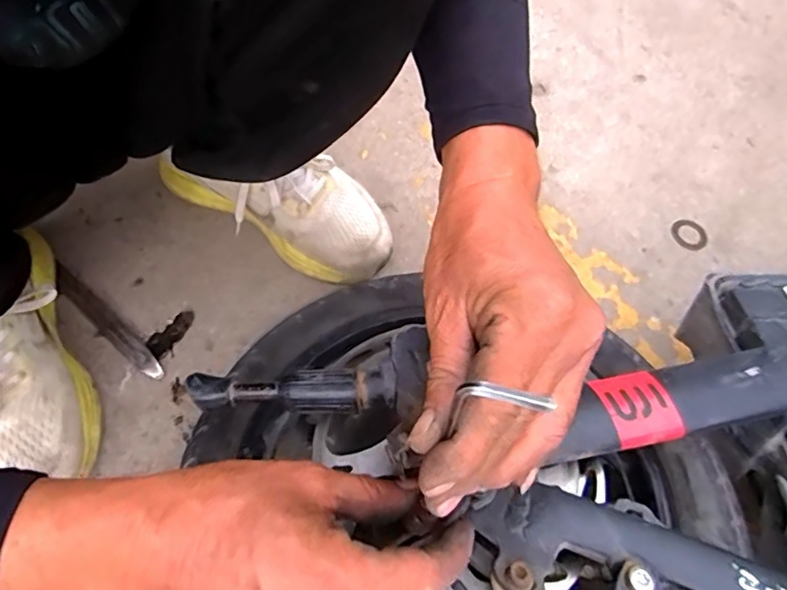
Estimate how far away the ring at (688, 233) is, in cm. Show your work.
Edge pixels: (671, 234), (707, 234)
True span ≈ 4.0 cm
Apparent span = 707 - 671 = 36 px
Focal length ≈ 550 px
Distance from the camera = focal length × true span / apparent span = 550 × 4.0 / 36 = 61.1 cm
